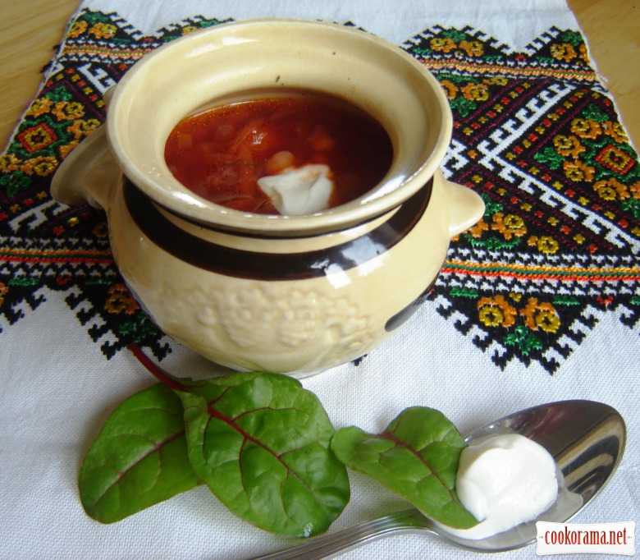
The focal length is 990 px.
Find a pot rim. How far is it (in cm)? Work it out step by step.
Position in the image: (252, 220)
Endpoints: (107, 124), (449, 141)
Size in pixels = sqrt((449 - 107)**2 + (141 - 124)**2) = 342 px
Physical size ~ 10.3 cm
Distance from the camera = focal length * physical size / size in pixels = 990 * 10.3 / 342 = 29.8 cm
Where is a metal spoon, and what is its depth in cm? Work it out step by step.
Position in the image: (547, 427)
Endpoints: (262, 558), (623, 430)
Size in pixels = sqrt((623 - 262)**2 + (558 - 430)**2) = 383 px
Physical size ~ 13.1 cm
Distance from the camera = focal length * physical size / size in pixels = 990 * 13.1 / 383 = 33.9 cm
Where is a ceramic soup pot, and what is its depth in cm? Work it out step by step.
Position in the image: (275, 255)
Endpoints: (65, 160), (465, 229)
Size in pixels = sqrt((465 - 65)**2 + (229 - 160)**2) = 406 px
Physical size ~ 13.0 cm
Distance from the camera = focal length * physical size / size in pixels = 990 * 13.0 / 406 = 31.7 cm
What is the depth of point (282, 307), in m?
0.31
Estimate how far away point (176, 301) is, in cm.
31.3
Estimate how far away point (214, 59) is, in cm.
34.9
